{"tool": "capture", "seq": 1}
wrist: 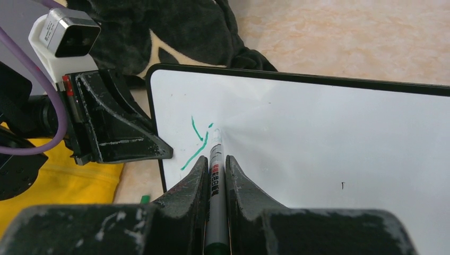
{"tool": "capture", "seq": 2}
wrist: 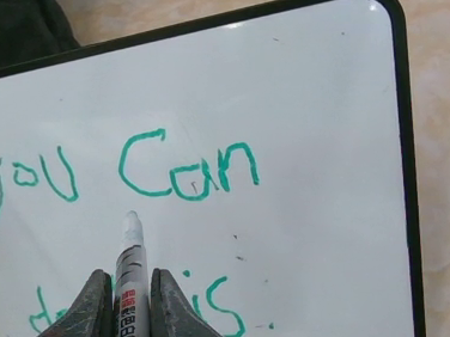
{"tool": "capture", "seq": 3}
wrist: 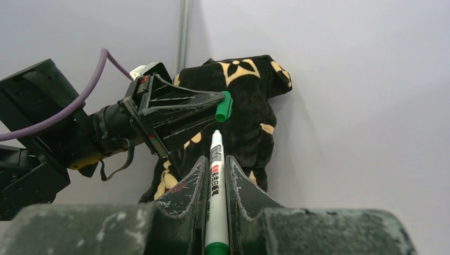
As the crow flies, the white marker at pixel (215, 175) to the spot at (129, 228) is 10.0 centimetres.
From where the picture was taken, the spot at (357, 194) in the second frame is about 26.8 centimetres away.
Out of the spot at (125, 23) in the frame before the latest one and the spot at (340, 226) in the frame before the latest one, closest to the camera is the spot at (340, 226) in the frame before the latest one.
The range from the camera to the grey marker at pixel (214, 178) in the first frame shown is 11.9 centimetres.
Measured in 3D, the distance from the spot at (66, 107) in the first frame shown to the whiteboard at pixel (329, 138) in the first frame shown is 24.2 centimetres.
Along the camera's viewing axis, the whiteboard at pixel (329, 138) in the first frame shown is 16.7 centimetres out.
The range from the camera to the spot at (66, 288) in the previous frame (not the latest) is 32.3 centimetres.
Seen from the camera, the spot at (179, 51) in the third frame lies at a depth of 88.8 centimetres.
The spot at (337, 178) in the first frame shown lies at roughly 17.7 centimetres from the camera.
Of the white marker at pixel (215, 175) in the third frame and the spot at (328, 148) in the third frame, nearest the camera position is the white marker at pixel (215, 175) in the third frame.
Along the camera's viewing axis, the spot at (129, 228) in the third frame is 3.2 centimetres out.
